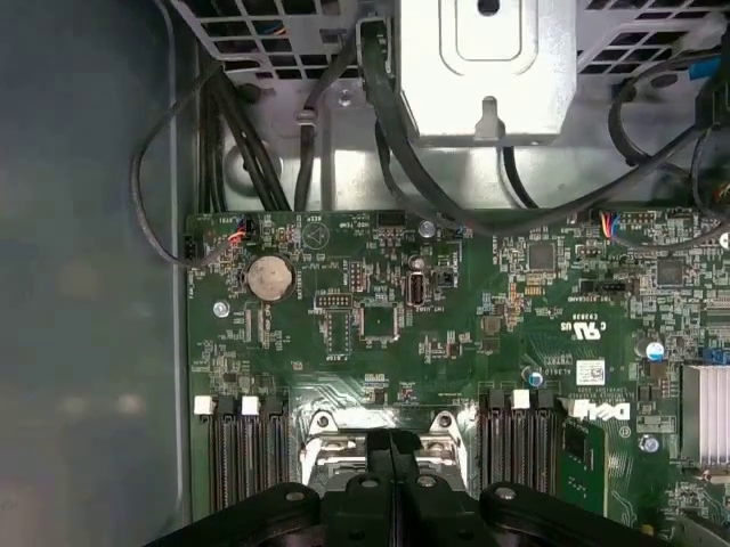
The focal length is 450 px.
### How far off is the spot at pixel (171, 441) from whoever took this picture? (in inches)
7.8 inches

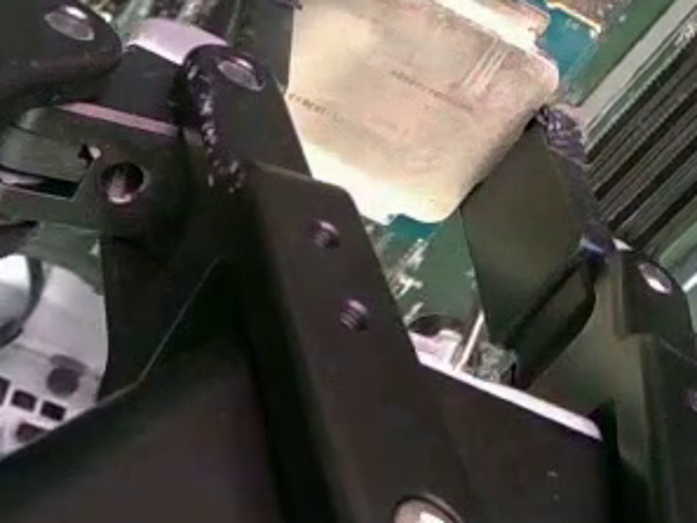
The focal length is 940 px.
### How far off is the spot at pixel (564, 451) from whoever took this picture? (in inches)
3.6 inches

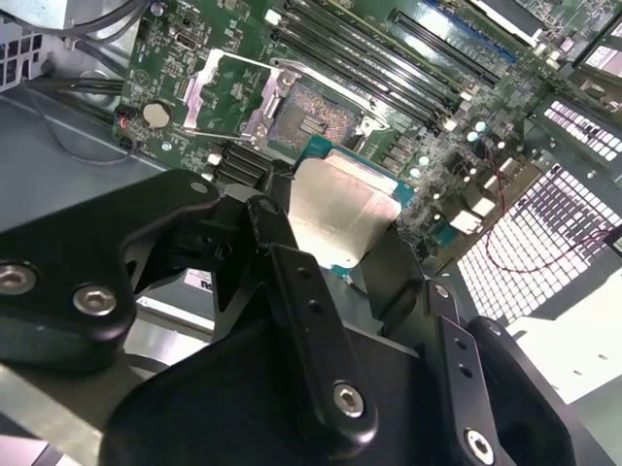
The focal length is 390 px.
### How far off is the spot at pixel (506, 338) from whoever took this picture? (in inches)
4.3 inches

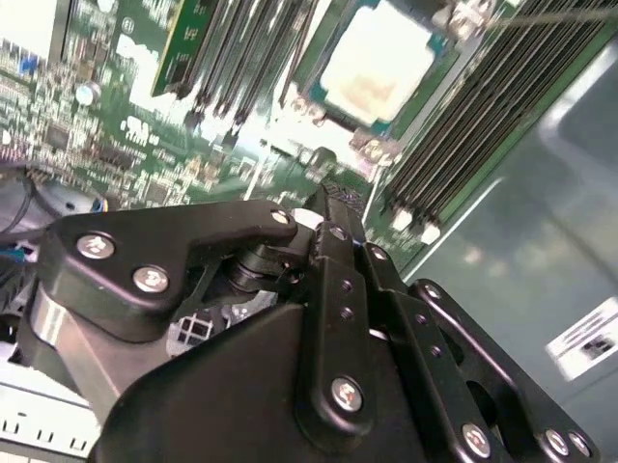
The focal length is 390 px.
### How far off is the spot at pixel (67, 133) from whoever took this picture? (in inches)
8.1 inches

